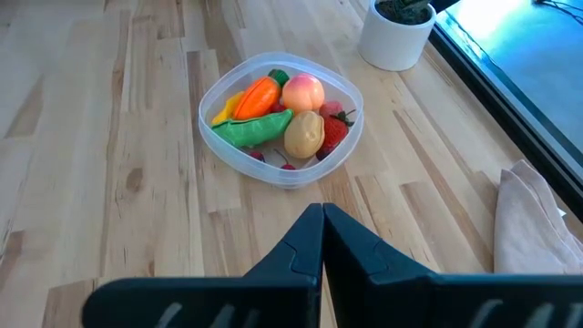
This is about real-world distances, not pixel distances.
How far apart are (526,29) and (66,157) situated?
233.2 centimetres

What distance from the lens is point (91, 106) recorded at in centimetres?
38.4

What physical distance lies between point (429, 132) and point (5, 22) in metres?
0.682

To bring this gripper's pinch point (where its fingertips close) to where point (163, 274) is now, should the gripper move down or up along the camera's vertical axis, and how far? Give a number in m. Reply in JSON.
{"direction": "down", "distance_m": 0.083}

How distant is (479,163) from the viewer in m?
0.384

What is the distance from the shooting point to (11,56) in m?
0.430

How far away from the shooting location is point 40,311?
250mm

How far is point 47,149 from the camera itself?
34.1cm

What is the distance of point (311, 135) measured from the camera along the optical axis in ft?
1.107

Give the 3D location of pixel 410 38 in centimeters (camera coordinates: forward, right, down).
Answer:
(44.7, 17.5, -19.4)

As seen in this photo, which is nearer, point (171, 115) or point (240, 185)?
point (240, 185)

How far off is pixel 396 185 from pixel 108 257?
1.031 ft

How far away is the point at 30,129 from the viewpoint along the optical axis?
356 mm

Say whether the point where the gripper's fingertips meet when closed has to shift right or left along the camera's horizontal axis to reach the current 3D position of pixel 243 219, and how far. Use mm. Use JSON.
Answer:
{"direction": "left", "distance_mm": 65}

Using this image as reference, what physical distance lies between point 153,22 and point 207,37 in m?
0.104

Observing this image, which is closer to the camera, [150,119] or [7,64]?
[150,119]

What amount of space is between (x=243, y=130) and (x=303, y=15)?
0.337m

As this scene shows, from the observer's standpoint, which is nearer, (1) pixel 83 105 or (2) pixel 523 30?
(1) pixel 83 105

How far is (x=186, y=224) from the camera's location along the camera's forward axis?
30.3cm

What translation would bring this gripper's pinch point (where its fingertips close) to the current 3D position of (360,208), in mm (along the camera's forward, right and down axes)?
(223, 63, 29)

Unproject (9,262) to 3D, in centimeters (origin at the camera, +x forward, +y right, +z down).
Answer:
(26.9, -26.2, 8.9)

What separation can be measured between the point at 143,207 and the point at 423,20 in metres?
0.468

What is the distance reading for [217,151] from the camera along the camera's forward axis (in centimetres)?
33.8

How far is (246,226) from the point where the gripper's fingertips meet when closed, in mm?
211

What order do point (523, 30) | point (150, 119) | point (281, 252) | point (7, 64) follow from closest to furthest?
point (281, 252), point (150, 119), point (7, 64), point (523, 30)

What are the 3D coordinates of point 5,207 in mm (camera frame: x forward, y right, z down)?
(299, -295, 42)

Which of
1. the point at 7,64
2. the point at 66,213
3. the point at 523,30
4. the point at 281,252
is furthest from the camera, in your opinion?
the point at 523,30
